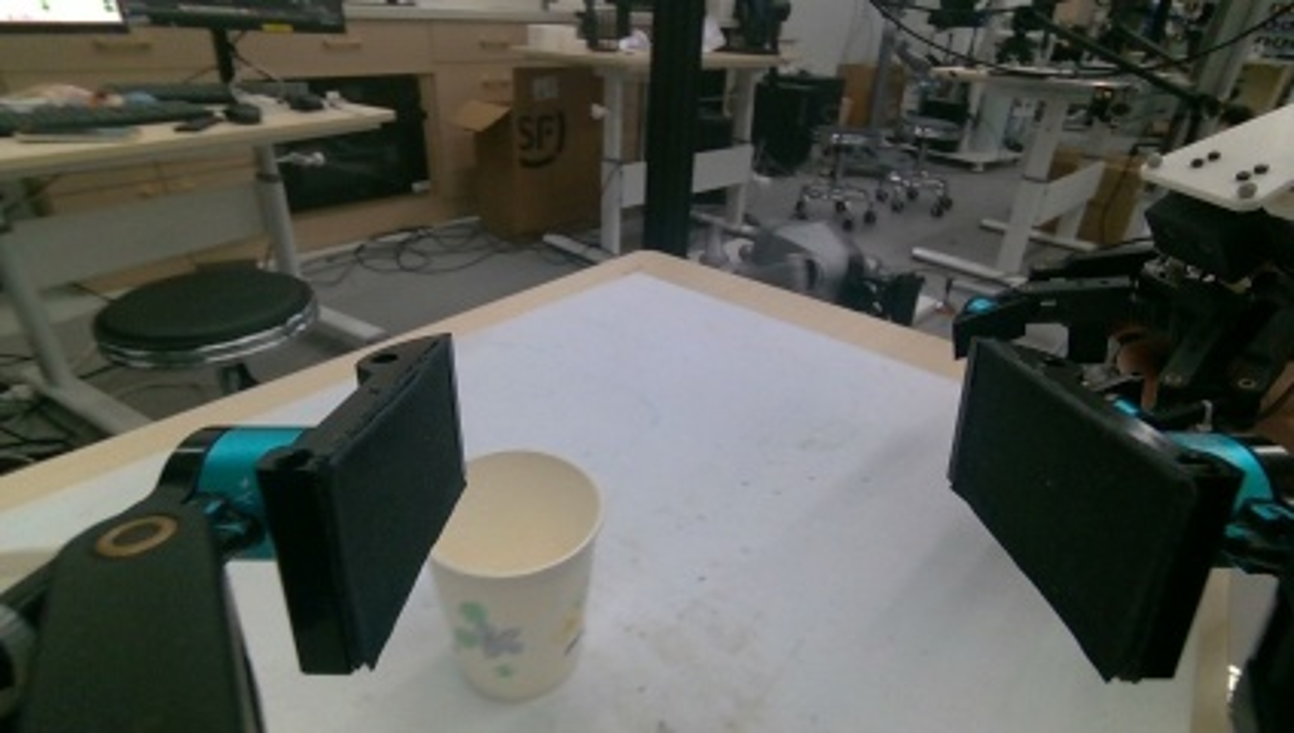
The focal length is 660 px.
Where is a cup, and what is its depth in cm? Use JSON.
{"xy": [514, 545], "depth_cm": 28.0}
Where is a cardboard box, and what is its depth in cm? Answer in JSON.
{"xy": [535, 132], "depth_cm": 243.3}
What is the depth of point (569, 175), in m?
2.585
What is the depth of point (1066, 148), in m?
2.822
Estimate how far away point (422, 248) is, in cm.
248.5
